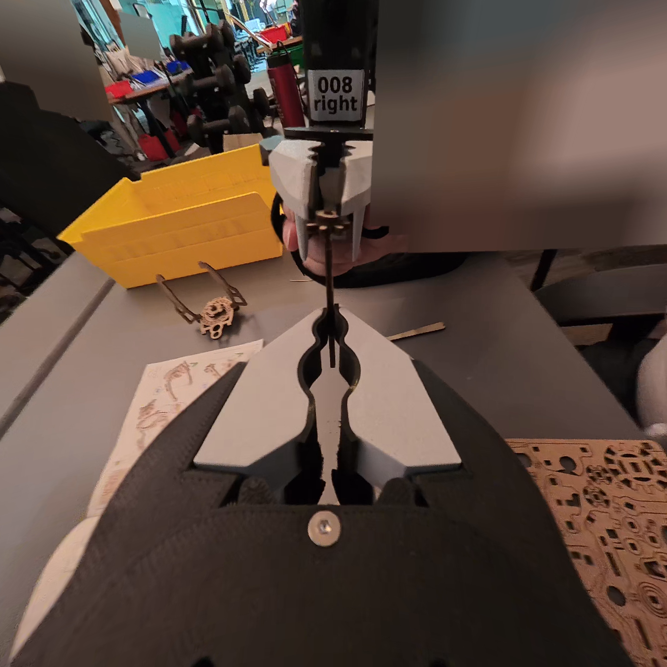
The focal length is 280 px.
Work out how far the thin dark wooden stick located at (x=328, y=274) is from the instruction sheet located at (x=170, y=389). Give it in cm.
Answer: 26.0 cm
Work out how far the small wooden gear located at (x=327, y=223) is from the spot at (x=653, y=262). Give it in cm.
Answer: 176.6 cm
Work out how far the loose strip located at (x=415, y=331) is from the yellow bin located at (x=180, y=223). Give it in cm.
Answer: 32.8 cm
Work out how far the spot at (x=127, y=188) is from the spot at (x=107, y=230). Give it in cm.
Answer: 20.0 cm
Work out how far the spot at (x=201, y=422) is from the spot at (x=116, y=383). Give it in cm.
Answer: 32.8 cm
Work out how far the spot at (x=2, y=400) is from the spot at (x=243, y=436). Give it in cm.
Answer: 46.4 cm
